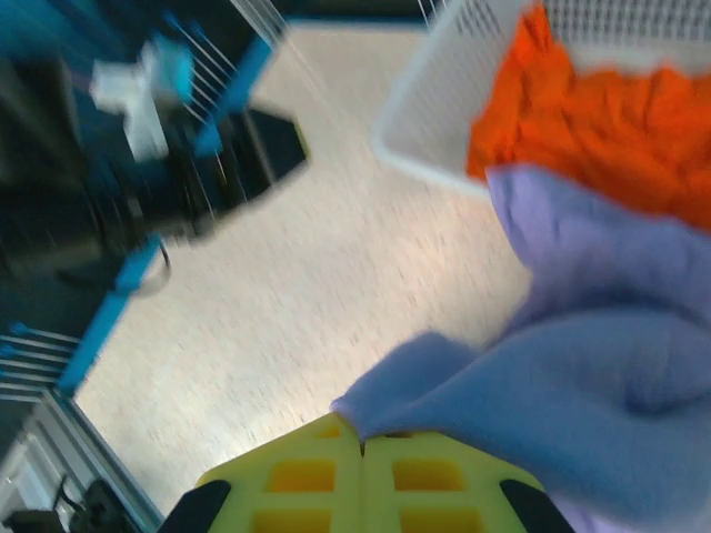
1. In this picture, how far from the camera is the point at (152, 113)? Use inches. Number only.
11.7
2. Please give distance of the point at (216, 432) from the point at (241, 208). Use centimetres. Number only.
34.3
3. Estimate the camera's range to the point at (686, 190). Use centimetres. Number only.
34.2
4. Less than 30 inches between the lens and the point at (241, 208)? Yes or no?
yes
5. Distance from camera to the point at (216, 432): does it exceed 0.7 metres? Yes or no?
no
